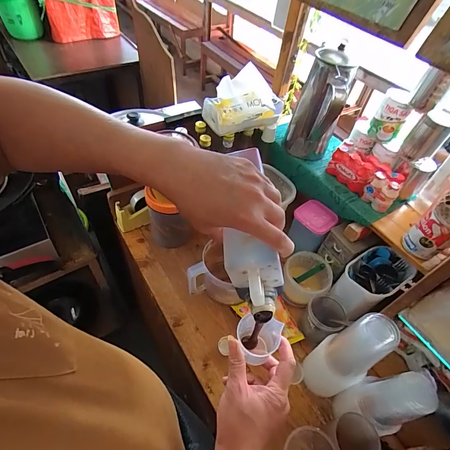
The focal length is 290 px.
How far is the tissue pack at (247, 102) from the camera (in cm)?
75.2
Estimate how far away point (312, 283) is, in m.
0.715
